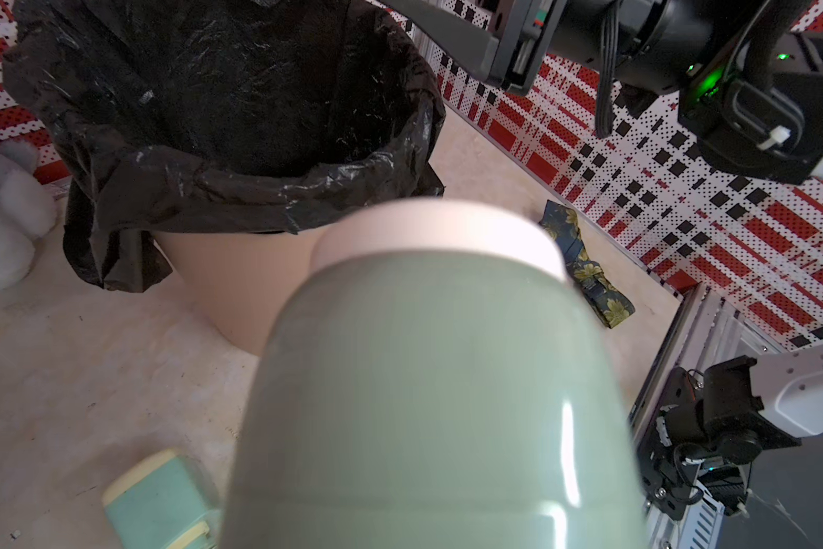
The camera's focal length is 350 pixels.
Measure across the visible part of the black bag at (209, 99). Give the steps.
Real span ≈ 22.8 cm
Opposite edges: (57, 149), (407, 36)
Apparent span = sqrt((407 - 57)^2 + (149 - 36)^2) = 368 px
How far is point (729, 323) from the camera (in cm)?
63.0
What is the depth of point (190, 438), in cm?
35.7
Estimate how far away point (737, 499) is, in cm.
46.1
